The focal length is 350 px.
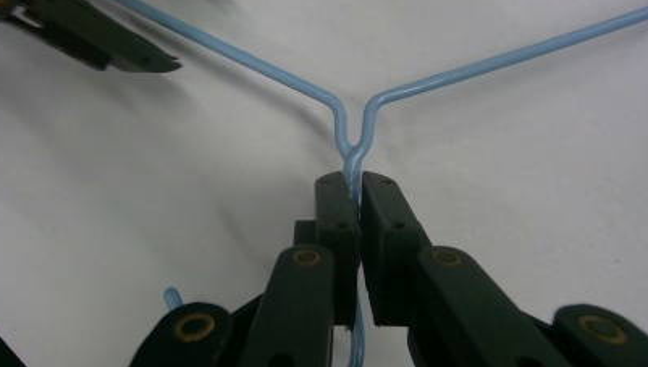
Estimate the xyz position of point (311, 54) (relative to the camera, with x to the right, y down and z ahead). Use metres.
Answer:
(-0.005, -0.051, 0.139)

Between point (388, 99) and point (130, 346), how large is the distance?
0.143 m

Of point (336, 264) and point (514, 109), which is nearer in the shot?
point (336, 264)

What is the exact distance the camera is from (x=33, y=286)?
140 mm

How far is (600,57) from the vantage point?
13.7 centimetres

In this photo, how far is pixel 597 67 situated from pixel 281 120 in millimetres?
124

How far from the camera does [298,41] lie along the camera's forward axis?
140 mm

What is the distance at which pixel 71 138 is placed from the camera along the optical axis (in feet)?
0.461

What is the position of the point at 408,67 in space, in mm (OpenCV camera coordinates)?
(33, -46, 138)

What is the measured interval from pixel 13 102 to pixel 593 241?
238 mm

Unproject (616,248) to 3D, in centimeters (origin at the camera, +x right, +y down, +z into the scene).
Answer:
(11.3, 2.5, 13.5)

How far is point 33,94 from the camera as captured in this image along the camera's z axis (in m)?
0.141

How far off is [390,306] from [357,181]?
0.215 ft

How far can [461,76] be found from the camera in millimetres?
138

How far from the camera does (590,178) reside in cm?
13.6

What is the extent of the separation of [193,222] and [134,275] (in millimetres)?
32

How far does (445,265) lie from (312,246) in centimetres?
2.6

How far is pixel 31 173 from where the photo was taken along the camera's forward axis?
0.461 feet

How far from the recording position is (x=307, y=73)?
0.457 feet

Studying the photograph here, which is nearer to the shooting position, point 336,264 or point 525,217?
point 336,264
